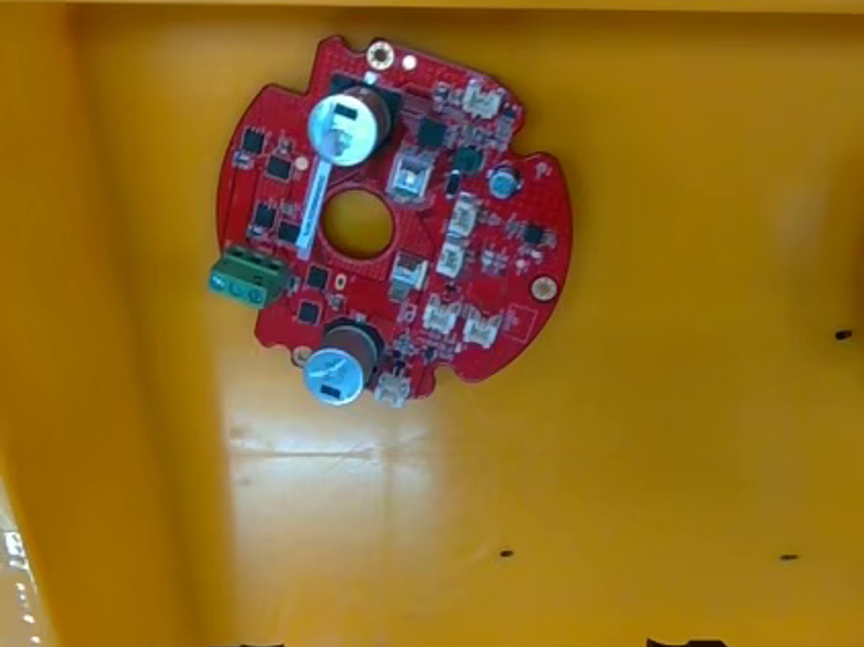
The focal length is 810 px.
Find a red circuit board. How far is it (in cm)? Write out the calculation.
Position in the image: (500, 279)
Endpoints: (224, 164), (563, 281)
Size in the image = sqrt((563 - 224)**2 + (281 - 164)**2) = 359 px
True size ~ 9.1 cm
Depth = focal length * true size / size in the image = 810 * 9.1 / 359 = 20.5 cm
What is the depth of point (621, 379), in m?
0.237
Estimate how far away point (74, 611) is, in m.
0.199
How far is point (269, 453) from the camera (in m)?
0.246
